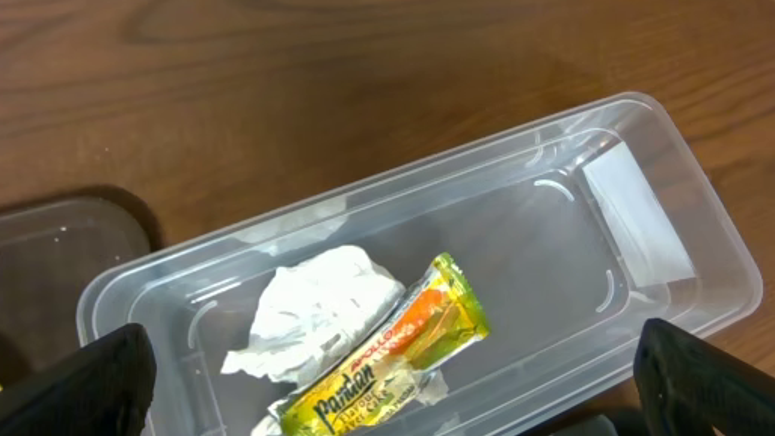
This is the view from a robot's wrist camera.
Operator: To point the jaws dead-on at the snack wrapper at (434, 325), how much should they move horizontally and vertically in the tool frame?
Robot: Right: 1.1in; down: 4.6in.
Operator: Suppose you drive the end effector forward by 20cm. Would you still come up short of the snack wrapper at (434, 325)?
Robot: No.
